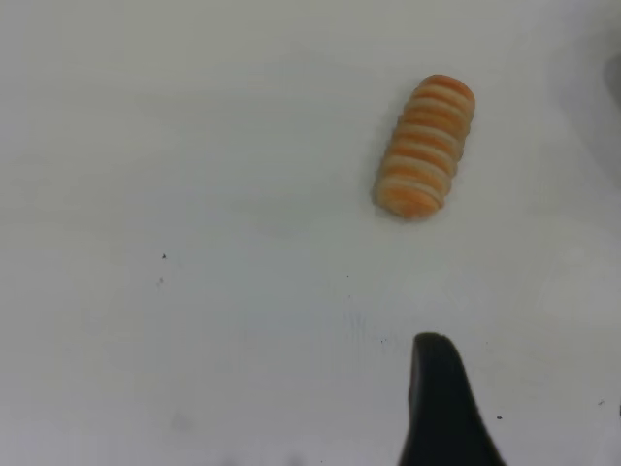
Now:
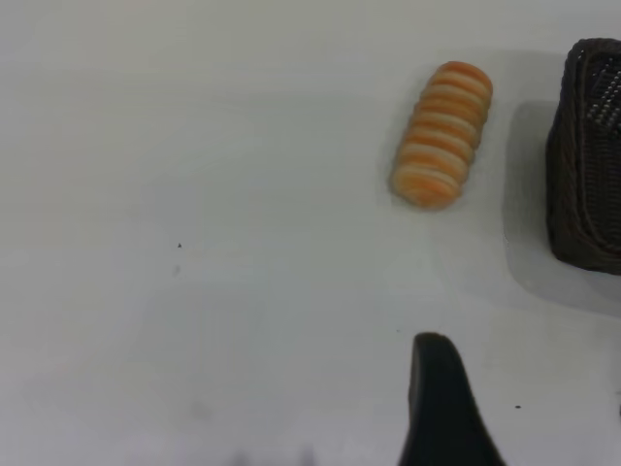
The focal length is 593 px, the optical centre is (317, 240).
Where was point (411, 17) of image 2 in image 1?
[396, 31]
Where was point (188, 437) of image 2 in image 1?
[169, 449]
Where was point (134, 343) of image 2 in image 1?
[114, 354]
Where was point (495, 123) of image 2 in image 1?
[477, 136]
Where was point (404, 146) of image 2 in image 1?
[387, 157]
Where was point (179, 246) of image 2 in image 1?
[163, 256]
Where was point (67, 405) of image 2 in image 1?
[45, 417]
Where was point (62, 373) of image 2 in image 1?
[41, 384]
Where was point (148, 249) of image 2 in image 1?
[130, 258]
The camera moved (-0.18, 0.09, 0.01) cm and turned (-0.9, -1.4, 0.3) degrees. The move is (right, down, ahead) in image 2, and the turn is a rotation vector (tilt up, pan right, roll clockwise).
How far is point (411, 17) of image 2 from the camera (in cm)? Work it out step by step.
Same point in image 1: (396, 31)
Lens distortion: small
Without the rotation = (396, 31) rotated by (0.9, 1.4, -0.3) degrees = (410, 19)
Parallax in y = 19 - 17 = 2 px, too small to triangulate
Estimated depth ≈ 60.0 cm
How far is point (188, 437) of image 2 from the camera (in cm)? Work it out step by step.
Same point in image 1: (169, 449)
Lens distortion: small
Without the rotation = (169, 449) rotated by (0.9, 1.4, -0.3) degrees = (186, 438)
Parallax in x = 186 - 188 = -2 px, too small to triangulate
Estimated depth ≈ 44.2 cm
